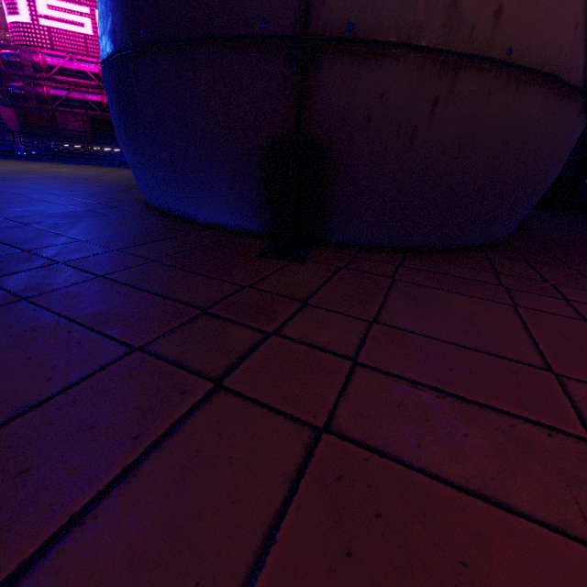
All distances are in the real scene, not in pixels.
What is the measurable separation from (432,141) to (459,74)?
1.65ft

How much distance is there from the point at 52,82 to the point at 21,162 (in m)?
30.5

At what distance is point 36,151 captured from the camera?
22.5 meters

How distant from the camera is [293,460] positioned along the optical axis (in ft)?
2.92

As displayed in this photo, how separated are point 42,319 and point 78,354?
42cm

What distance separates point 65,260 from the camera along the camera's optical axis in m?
2.21

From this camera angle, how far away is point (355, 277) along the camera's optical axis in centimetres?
244

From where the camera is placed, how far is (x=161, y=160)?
3.43m

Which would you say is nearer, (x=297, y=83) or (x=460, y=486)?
(x=460, y=486)

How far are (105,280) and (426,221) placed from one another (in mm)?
3022

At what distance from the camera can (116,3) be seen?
2.98m

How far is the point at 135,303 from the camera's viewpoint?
5.58ft

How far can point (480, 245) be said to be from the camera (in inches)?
154

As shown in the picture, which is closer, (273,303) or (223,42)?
(273,303)

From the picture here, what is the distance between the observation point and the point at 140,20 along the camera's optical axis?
2803 mm

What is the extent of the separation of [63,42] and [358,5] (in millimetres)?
41210

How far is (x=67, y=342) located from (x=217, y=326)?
658mm

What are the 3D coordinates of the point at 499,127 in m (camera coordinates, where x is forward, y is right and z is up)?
(2.72, 1.91, 1.54)

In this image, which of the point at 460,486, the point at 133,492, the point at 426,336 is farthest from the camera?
the point at 426,336

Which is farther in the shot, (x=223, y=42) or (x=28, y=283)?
(x=223, y=42)

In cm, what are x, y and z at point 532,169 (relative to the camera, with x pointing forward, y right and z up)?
(320, 260, 135)

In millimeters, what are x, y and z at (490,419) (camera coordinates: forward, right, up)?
(1116, 748, -480)

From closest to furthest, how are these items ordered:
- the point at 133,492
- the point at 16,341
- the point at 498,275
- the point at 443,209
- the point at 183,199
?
the point at 133,492 < the point at 16,341 < the point at 498,275 < the point at 443,209 < the point at 183,199
